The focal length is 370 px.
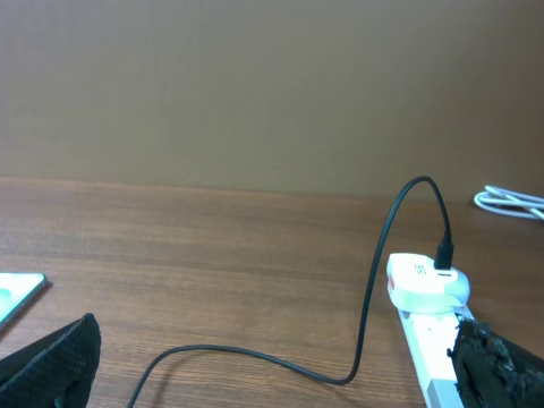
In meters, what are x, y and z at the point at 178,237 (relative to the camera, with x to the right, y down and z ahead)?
(-0.126, 0.045, 0.497)

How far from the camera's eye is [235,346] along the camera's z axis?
0.331 m

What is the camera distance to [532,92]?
556 millimetres

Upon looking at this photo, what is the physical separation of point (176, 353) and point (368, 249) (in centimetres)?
27.7

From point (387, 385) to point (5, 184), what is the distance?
0.676m

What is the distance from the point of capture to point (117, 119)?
61.2 cm

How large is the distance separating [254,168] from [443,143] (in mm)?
317

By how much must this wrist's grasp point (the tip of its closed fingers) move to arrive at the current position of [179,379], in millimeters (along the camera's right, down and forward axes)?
(-76, 108, 204)

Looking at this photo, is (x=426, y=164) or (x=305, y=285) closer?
(x=305, y=285)

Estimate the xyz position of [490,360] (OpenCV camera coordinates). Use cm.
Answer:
(4.7, 3.4, 7.8)

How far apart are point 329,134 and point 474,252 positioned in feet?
0.910

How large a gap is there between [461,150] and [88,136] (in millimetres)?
627

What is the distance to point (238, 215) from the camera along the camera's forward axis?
22.13 inches

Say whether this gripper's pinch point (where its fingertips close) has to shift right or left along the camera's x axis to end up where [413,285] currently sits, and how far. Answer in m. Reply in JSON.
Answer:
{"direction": "right", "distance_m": 0.128}

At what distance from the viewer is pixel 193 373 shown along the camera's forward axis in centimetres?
30.4

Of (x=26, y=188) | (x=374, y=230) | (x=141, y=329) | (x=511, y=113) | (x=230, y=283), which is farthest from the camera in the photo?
(x=26, y=188)

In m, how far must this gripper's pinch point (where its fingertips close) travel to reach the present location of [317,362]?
0.249

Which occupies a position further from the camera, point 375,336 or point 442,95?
point 442,95

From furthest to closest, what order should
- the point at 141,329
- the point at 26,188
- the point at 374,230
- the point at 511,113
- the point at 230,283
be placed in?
the point at 26,188 > the point at 511,113 > the point at 374,230 > the point at 230,283 > the point at 141,329

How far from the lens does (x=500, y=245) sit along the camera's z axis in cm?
50.9

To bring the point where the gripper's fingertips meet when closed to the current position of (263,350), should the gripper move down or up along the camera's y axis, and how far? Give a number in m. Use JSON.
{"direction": "down", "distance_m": 0.096}

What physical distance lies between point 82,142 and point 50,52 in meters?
0.144

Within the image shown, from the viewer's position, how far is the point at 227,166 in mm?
636

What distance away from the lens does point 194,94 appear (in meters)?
0.587

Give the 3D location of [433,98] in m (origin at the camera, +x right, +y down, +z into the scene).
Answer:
(0.252, -0.166, 0.568)

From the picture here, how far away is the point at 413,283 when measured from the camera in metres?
0.335

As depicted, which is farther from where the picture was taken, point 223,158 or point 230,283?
point 223,158
